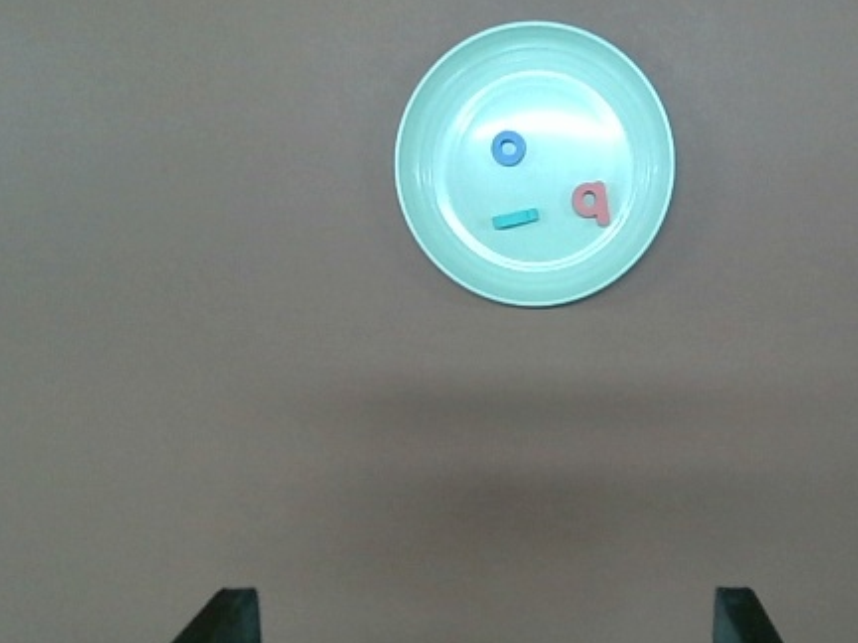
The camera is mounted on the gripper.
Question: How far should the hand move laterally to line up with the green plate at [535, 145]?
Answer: 0.7 cm right

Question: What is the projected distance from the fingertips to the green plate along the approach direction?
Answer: About 41.0 cm

